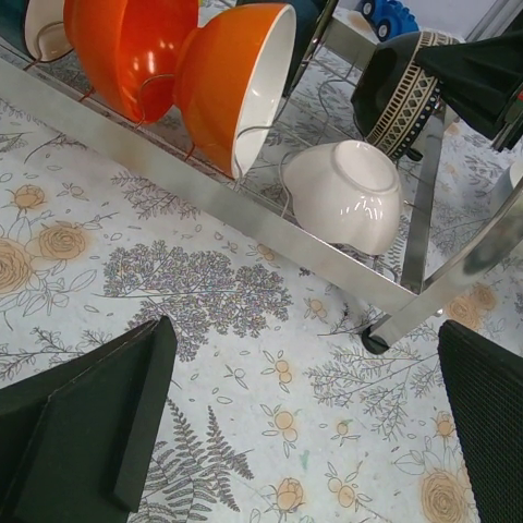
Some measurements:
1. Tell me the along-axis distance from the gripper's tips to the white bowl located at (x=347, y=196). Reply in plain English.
16.0 cm.
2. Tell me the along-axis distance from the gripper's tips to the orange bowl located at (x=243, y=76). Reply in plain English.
16.9 cm.
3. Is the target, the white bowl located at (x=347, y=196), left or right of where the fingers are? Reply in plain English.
Looks like right.
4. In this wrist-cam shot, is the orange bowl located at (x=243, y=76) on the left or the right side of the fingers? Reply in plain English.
Left, no doubt.
